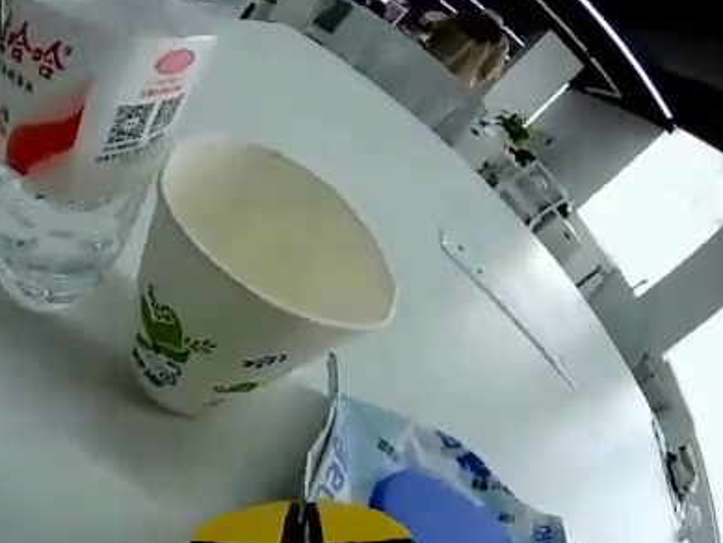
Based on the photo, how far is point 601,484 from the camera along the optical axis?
371mm

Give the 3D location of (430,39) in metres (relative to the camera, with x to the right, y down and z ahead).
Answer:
(0.540, -1.661, 2.441)

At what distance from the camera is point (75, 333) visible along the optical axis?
116 millimetres

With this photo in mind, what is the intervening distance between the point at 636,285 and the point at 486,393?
344.5 centimetres

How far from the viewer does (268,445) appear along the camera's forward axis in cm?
14.3

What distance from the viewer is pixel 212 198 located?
0.369 ft

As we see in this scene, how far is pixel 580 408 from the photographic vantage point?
45.0 centimetres

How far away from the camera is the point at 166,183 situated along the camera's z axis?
84 millimetres

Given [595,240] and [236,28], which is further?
[595,240]

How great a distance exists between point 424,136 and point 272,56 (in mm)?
361

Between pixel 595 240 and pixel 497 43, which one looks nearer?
pixel 497 43

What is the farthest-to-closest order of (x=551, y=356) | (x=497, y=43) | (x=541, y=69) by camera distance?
1. (x=541, y=69)
2. (x=497, y=43)
3. (x=551, y=356)

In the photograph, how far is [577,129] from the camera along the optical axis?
476.0 centimetres

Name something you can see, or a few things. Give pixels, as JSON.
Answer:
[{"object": "clear water bottle", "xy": [78, 118]}, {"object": "clear plastic packet", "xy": [441, 510]}]

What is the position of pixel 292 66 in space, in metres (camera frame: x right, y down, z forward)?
(-0.093, -0.320, 0.542)

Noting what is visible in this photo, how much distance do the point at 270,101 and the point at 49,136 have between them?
35.0 centimetres

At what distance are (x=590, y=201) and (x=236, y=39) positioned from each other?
4.618 metres

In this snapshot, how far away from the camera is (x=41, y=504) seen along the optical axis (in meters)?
0.072
